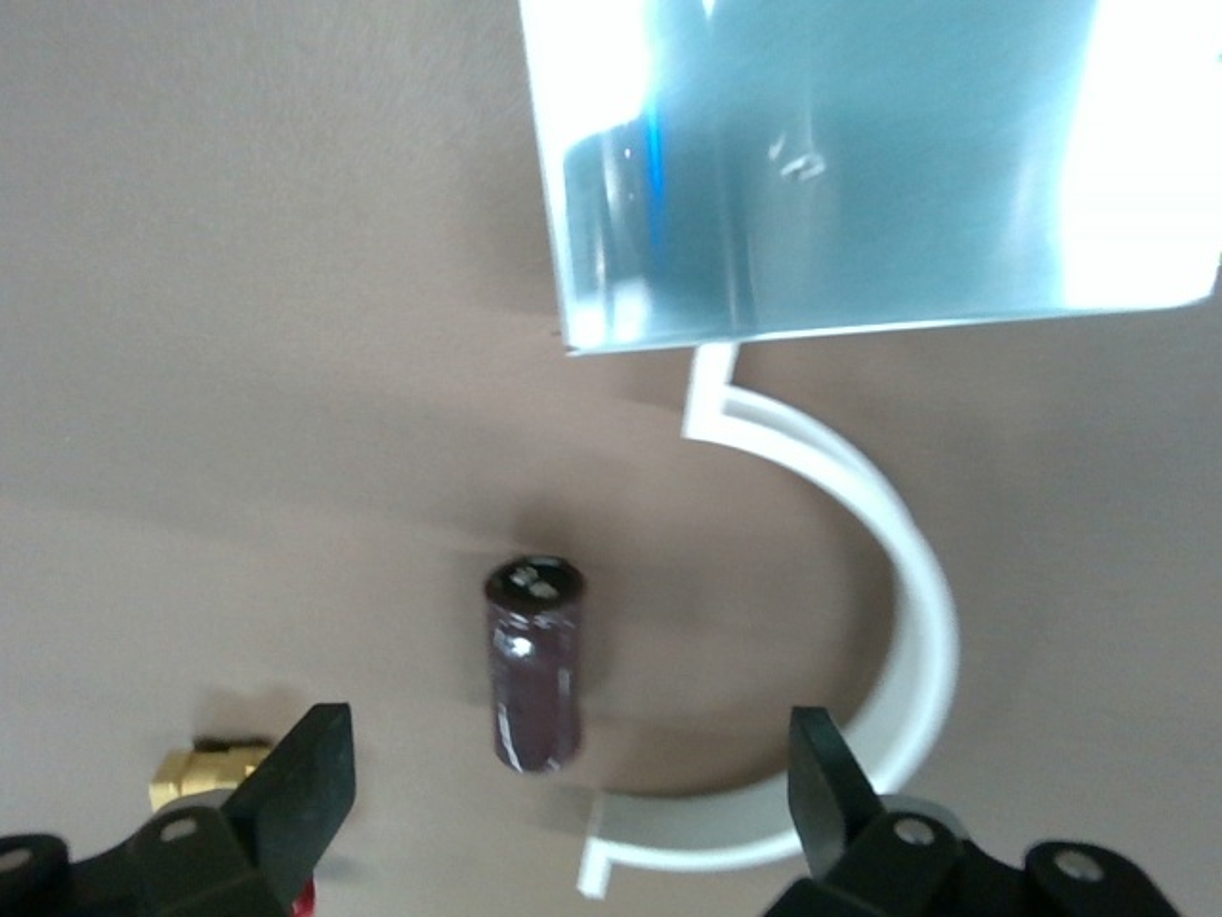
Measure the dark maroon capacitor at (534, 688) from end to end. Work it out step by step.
True size ≈ 6.7 cm
Endpoints: (534, 556), (534, 772)
Size in pixels = 772 − 556 = 216 px
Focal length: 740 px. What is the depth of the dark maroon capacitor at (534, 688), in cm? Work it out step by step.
Distance from the camera = focal length × true size ÷ size in pixels = 740 × 6.7 ÷ 216 = 23.0 cm
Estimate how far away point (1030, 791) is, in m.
0.252
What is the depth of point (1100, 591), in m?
0.220
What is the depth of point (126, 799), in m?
0.287
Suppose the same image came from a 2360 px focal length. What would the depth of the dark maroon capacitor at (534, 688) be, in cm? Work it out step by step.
Distance from the camera = focal length × true size ÷ size in pixels = 2360 × 6.7 ÷ 216 = 73.2 cm
